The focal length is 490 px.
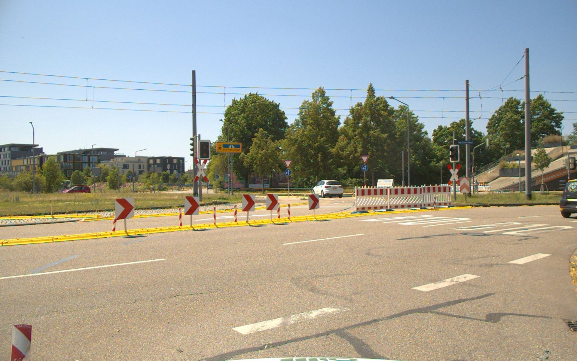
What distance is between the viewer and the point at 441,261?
8637 millimetres

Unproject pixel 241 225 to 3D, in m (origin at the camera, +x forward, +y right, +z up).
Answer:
(14.73, -1.57, -1.40)

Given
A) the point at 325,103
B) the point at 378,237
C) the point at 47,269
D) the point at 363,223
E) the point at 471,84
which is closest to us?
the point at 47,269

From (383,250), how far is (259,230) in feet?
15.0

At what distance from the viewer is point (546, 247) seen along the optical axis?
406 inches

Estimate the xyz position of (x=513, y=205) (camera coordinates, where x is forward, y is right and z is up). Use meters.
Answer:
(24.11, 10.96, -1.35)

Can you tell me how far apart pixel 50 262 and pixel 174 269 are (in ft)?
7.63

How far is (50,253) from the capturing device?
373 inches

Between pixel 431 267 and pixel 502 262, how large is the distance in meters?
1.48

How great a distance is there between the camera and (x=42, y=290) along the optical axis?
21.0ft

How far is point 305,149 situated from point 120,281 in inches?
2142

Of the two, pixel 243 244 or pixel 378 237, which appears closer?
pixel 243 244

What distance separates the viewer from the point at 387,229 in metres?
13.9

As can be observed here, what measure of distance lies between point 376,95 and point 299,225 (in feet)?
151

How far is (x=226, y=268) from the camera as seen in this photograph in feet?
26.2

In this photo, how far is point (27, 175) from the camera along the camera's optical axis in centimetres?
7852

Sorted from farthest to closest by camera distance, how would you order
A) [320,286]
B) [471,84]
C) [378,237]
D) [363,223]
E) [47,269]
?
1. [471,84]
2. [363,223]
3. [378,237]
4. [47,269]
5. [320,286]

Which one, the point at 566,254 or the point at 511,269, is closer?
the point at 511,269

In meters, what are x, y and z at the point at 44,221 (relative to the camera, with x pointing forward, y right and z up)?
(15.52, -7.97, -1.33)

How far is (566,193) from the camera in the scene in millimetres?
17903

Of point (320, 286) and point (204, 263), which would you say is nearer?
point (320, 286)

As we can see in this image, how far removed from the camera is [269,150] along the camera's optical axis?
6717cm

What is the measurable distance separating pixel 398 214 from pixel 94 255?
13.0 meters
